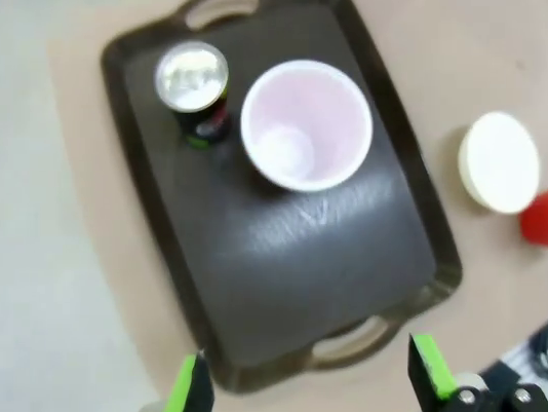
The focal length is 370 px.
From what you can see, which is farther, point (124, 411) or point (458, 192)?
point (458, 192)

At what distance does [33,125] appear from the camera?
0.35 meters

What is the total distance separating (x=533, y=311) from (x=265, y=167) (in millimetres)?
422

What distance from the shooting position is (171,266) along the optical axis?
0.34 metres

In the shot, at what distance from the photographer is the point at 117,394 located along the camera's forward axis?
1.113 ft

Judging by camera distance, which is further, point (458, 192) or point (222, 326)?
point (458, 192)

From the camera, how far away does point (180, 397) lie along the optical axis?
0.356 feet

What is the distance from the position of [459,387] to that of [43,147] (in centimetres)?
41.4

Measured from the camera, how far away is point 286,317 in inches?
14.33

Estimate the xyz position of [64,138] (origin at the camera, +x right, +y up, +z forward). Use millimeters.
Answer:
(-224, 72, 350)

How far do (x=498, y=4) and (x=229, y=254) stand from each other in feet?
1.75

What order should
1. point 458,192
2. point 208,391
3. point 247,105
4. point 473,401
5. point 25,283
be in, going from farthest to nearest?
point 458,192
point 25,283
point 247,105
point 208,391
point 473,401

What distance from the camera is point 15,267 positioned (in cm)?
33.4

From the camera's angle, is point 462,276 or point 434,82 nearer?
point 462,276

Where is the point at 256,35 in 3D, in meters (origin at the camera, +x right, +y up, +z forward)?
(-0.021, 0.187, 0.381)

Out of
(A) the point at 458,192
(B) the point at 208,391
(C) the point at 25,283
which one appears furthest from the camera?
(A) the point at 458,192

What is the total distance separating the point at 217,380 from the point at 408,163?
0.30 meters

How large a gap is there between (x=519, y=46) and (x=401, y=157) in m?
0.30

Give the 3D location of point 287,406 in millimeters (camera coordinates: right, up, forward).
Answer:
(13, -214, 359)

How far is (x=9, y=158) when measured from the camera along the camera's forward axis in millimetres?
340

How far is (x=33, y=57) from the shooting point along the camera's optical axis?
350 millimetres

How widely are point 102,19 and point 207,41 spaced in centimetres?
13.5

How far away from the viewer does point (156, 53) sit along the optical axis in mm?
364
